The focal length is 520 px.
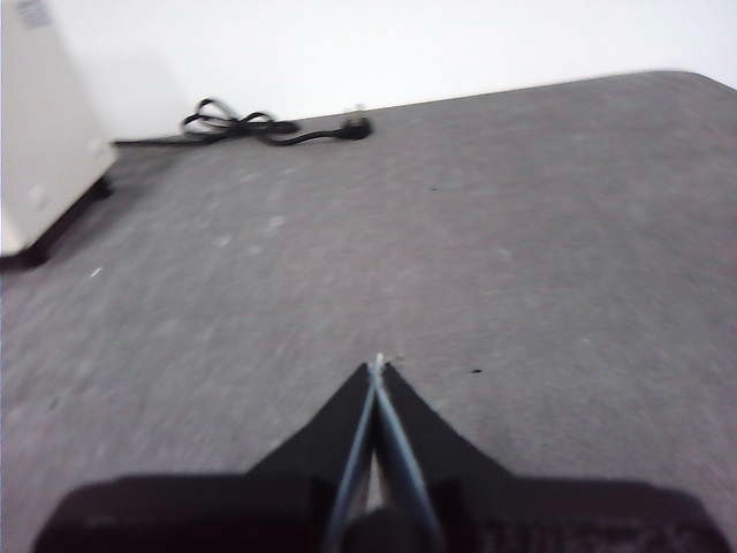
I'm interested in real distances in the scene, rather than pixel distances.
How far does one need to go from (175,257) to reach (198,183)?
0.535 feet

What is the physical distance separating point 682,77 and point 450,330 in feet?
1.89

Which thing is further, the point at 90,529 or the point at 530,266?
the point at 530,266

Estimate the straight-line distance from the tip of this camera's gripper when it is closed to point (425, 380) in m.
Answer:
0.16

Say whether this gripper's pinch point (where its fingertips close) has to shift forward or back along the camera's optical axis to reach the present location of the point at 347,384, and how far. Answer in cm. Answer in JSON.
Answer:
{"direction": "back", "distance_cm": 1.9}

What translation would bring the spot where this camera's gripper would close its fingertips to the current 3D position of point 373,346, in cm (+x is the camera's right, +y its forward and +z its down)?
(-0.2, 18.7, 1.8)

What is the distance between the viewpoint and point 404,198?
0.49 meters

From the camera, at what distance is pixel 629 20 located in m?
0.68

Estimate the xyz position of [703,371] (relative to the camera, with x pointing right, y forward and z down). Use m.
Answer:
(0.171, 0.274, 0.051)

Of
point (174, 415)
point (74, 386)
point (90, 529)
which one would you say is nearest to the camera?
point (90, 529)

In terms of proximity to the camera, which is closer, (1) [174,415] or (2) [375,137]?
(1) [174,415]

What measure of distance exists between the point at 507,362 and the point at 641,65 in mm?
605

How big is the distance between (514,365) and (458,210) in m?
0.19

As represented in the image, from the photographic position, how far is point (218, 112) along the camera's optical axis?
70.7cm

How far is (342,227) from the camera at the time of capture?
455 mm

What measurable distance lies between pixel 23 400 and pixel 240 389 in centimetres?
13.5

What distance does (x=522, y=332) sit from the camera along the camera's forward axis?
1.035ft

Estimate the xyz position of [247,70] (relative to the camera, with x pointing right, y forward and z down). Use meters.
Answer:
(-0.176, 0.703, -0.276)

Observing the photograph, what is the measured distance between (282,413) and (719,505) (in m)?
0.21

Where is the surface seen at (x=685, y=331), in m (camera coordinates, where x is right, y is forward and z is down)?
(0.177, 0.300, 0.032)

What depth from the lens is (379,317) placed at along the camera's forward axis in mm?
344

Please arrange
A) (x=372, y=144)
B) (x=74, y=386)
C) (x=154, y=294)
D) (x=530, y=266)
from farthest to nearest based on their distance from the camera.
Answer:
1. (x=372, y=144)
2. (x=154, y=294)
3. (x=530, y=266)
4. (x=74, y=386)

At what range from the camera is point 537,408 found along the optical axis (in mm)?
267

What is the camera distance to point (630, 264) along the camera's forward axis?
358mm

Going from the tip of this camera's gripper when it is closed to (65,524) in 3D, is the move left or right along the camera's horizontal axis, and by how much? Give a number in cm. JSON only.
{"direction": "left", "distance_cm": 3.1}

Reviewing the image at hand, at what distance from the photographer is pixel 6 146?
0.41m

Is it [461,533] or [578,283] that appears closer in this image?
[461,533]
